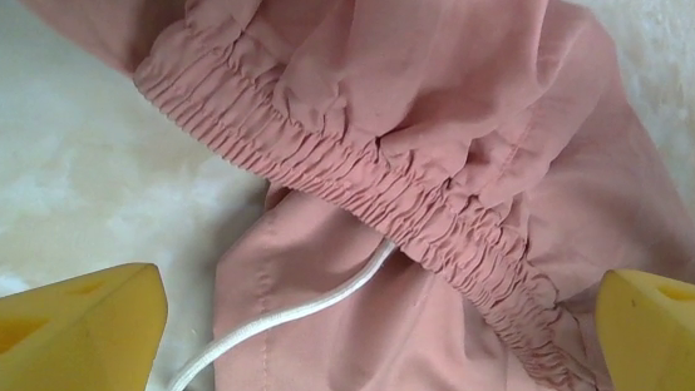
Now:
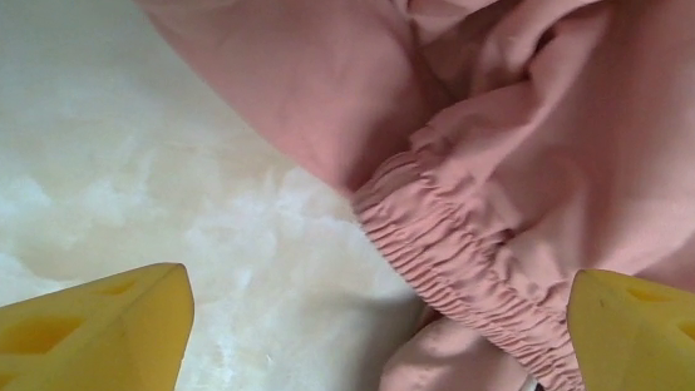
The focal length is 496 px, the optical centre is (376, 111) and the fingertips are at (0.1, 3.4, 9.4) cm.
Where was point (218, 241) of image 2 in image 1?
[139, 227]
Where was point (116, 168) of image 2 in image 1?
[38, 165]
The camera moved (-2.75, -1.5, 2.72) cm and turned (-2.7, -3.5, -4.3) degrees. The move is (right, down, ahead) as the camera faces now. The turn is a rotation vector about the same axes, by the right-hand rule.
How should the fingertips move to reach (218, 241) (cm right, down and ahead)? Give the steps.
Match in image 1: (139, 227)
Lens distortion: small
With the camera's turn undone = (139, 227) rotated by (2.7, 3.5, 4.3) degrees = (170, 184)
Disparity in y = 184 - 241 = -57 px
Pixels from centre = 184 - 111 = 73 px
Depth = (focal length · move down - pixels from centre · move ahead) / disparity = (496 · (-1.5) - 73 · 2.72) / (-57) = (-744 - 198.56) / (-57) = -942.56 / (-57) = 16.5 cm
Right of the camera = (x - centre x) · depth / focal length = (218 - 376) · 16.5 / 496 = -5.3 cm
Down from the camera = (y - centre y) · depth / focal length = (241 - 111) · 16.5 / 496 = 4.3 cm
From the fingertips = (right, down, depth) - fingertips = (-5.3, 4.3, 16.5) - (0.1, 3.4, 9.4) = (-5.4, 0.9, 7.1) cm
If I closed now, would that point be between the fingertips? no
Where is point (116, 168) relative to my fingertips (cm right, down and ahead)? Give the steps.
Match in image 1: (38, 165)
Lens distortion: small
With the camera's turn undone = (38, 165) rotated by (2.7, 3.5, 4.3) degrees = (79, 117)
Disparity in y = 117 - 168 = -51 px
Pixels from centre = 117 - 111 = 6 px
Depth = (focal length · move down - pixels from centre · move ahead) / disparity = (496 · (-1.5) - 6 · 2.72) / (-51) = (-744 - 16.32) / (-51) = -760.32 / (-51) = 14.9 cm
Right of the camera = (x - centre x) · depth / focal length = (116 - 376) · 14.9 / 496 = -7.8 cm
Down from the camera = (y - centre y) · depth / focal length = (168 - 111) · 14.9 / 496 = 1.7 cm
From the fingertips = (right, down, depth) - fingertips = (-7.8, 1.7, 14.9) - (0.1, 3.4, 9.4) = (-7.9, -1.7, 5.5) cm
If I closed now, would that point be between the fingertips? no
